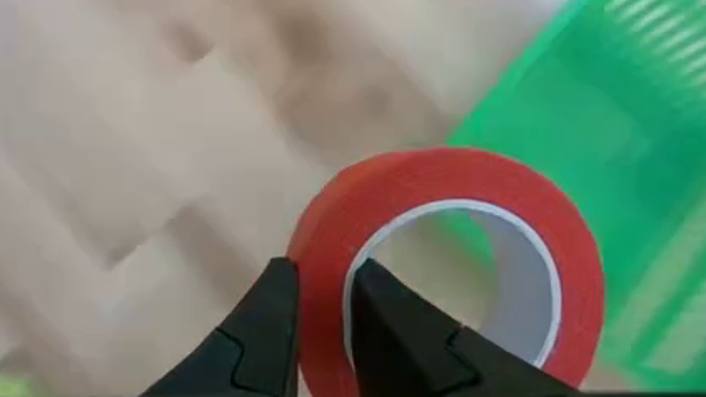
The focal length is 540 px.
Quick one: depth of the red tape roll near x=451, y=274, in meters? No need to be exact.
0.23m
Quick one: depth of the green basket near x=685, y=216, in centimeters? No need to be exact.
25cm
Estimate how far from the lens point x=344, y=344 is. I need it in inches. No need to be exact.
4in
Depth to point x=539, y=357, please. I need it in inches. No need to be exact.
4in
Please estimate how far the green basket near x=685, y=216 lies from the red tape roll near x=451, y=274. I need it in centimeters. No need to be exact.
11cm
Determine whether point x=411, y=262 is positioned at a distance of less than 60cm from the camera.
yes
